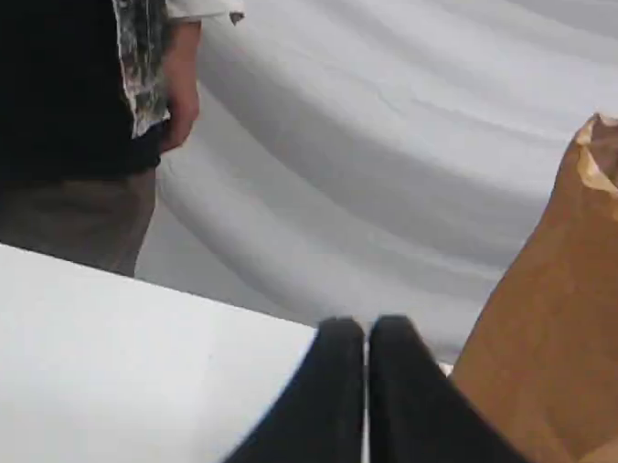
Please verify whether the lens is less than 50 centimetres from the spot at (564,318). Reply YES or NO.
YES
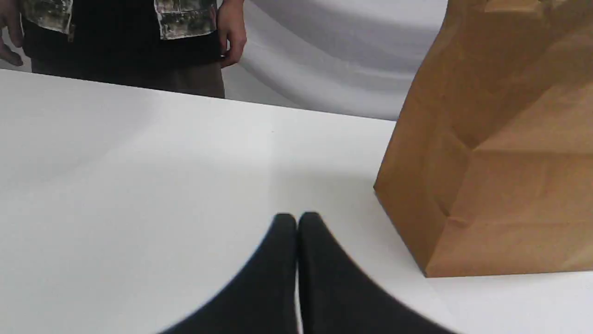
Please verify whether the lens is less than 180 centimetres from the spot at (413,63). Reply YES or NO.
YES
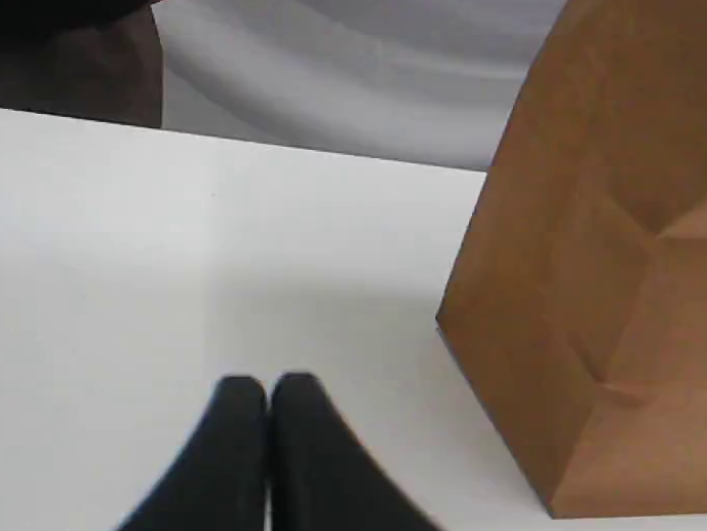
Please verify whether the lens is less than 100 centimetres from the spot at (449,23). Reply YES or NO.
NO
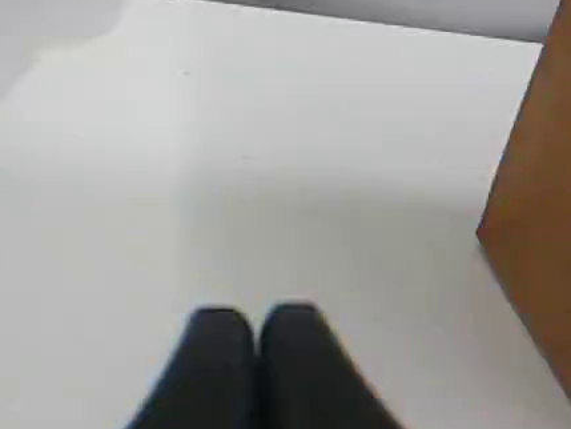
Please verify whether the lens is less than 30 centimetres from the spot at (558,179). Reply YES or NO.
NO
